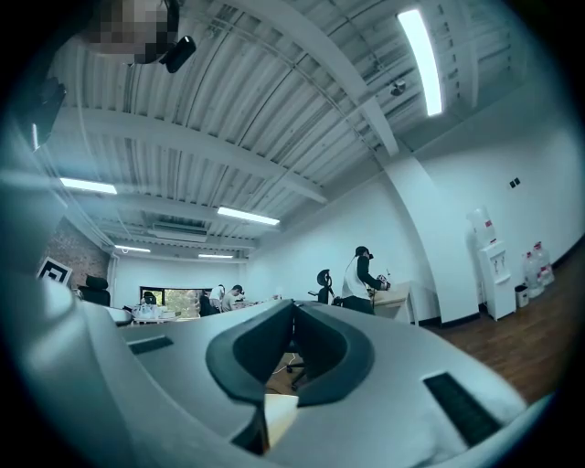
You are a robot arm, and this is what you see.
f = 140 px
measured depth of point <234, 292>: 247.3 centimetres
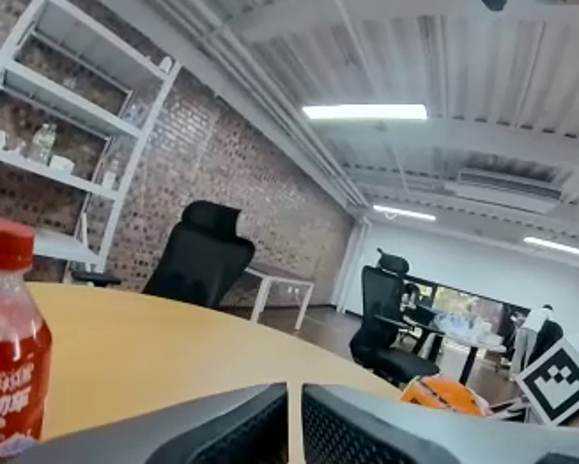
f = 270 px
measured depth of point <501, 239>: 373.6 centimetres
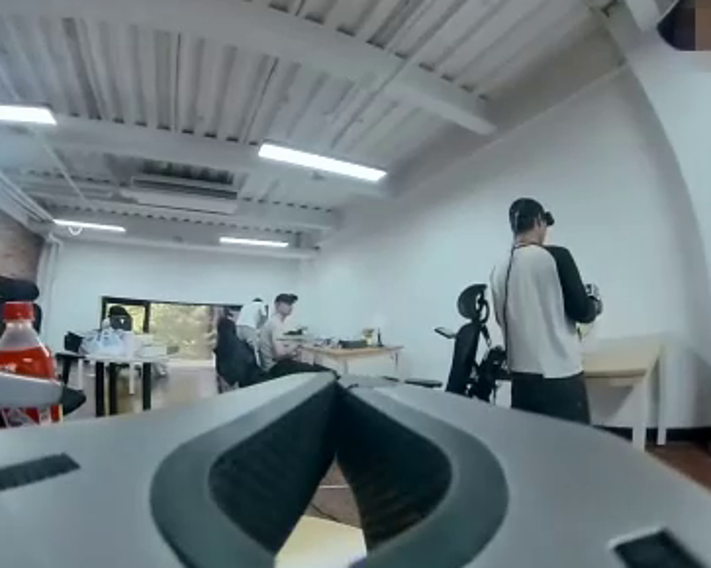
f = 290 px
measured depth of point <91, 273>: 371.6 centimetres
